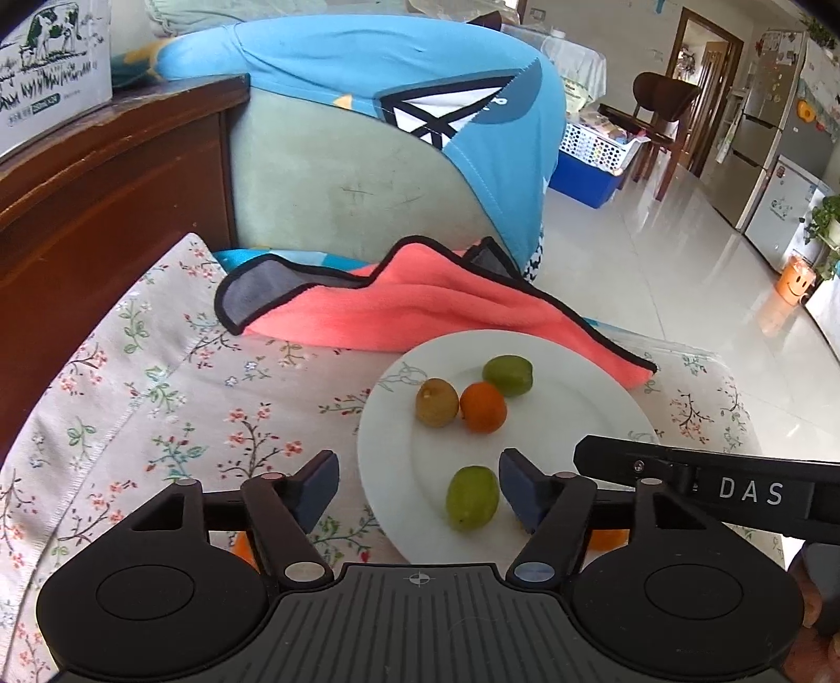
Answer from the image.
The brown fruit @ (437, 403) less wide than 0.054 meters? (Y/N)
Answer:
Y.
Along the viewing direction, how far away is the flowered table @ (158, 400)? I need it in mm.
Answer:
Around 230 millimeters.
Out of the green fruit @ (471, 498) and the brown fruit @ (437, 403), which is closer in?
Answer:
It looks like the green fruit is nearer.
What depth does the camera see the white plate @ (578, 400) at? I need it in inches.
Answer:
Approximately 10.7 inches.
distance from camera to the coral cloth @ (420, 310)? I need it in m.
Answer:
Somewhere near 0.292 meters.
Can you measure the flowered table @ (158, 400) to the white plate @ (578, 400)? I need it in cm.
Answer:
Roughly 30.3 centimeters.
